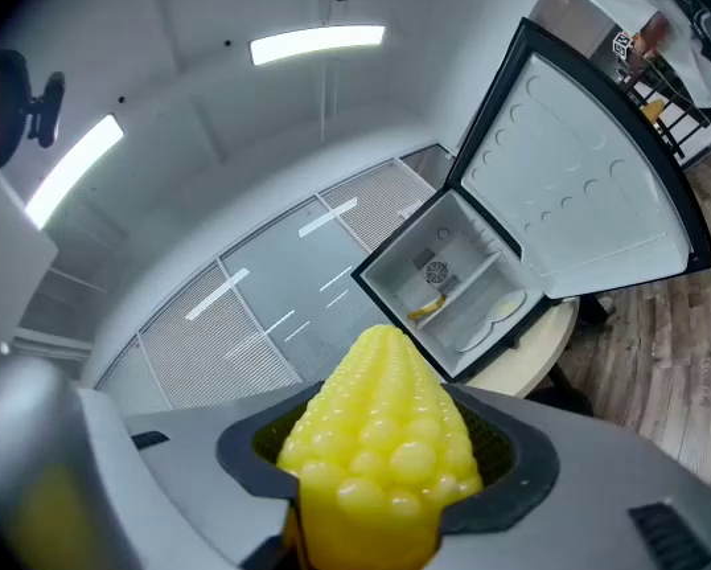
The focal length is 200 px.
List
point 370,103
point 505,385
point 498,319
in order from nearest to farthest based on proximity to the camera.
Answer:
point 505,385, point 498,319, point 370,103

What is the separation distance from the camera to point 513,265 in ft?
1.58

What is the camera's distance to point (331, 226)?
6.053 ft

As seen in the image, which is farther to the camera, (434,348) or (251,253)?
(251,253)

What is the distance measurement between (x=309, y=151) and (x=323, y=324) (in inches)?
79.90

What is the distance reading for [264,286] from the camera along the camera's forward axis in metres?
1.64

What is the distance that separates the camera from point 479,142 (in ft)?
1.03

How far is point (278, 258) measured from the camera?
1726 mm

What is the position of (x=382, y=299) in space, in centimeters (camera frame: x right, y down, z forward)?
(7.8, 4.2, 57.4)

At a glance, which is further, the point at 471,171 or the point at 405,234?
the point at 405,234

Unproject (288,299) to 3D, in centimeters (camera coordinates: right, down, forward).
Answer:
(-54.5, 11.6, 161.2)

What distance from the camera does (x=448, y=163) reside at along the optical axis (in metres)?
2.40

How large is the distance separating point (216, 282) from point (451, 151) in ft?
10.72

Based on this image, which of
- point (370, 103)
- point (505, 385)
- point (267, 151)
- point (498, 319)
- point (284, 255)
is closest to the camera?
point (505, 385)

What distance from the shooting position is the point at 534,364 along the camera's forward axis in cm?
32.6

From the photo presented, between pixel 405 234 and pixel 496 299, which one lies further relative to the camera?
pixel 496 299

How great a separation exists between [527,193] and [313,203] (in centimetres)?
190.9

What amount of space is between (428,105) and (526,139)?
10.160 ft

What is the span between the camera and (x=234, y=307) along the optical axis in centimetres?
157.8

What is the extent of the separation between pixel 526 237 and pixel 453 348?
16.65 inches

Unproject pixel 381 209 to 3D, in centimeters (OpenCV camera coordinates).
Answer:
(24.9, -76.5, 194.1)

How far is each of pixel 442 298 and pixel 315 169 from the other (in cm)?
211.3

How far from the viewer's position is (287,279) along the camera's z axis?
1666mm
